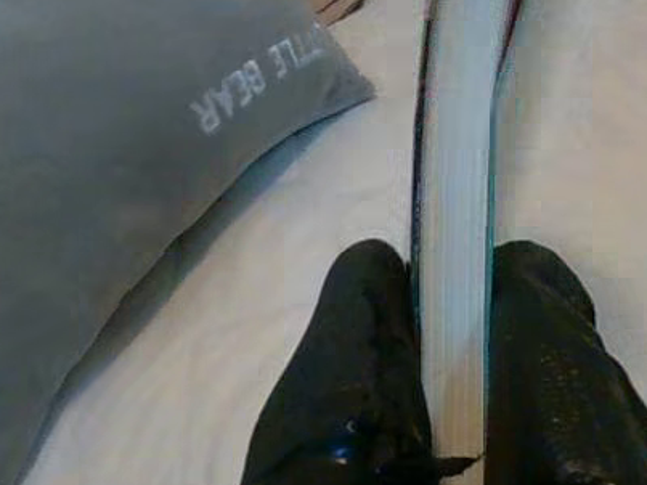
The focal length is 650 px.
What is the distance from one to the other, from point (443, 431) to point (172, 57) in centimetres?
36.5

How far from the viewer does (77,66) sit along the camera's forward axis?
14.35 inches

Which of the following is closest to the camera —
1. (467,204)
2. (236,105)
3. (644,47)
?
(467,204)

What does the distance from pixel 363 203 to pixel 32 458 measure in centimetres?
23.9

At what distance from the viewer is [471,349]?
0.07 metres

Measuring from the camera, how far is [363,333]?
0.07m

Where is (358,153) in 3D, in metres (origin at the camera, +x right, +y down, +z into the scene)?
(0.027, -0.066, 0.489)

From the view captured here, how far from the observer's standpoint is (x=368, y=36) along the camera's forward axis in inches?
25.15

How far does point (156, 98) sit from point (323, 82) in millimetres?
141

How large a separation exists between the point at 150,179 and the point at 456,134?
0.33 metres

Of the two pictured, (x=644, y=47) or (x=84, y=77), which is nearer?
(x=84, y=77)

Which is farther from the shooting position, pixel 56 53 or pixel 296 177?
pixel 296 177

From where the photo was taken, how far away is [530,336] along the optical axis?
0.07m

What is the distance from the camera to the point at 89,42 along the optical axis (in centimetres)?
37.2

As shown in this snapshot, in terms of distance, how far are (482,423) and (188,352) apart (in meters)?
0.32

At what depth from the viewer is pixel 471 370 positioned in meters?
0.07

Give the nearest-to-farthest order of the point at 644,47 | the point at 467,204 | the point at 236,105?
the point at 467,204 < the point at 236,105 < the point at 644,47

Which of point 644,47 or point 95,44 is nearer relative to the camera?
point 95,44

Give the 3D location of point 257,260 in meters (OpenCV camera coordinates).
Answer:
(-0.042, 0.012, 0.426)

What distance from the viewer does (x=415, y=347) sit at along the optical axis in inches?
2.91

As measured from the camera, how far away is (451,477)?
0.07 m

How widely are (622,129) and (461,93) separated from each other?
412 millimetres

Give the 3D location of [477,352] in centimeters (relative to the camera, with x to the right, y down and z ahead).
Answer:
(1.7, 1.2, 7.3)
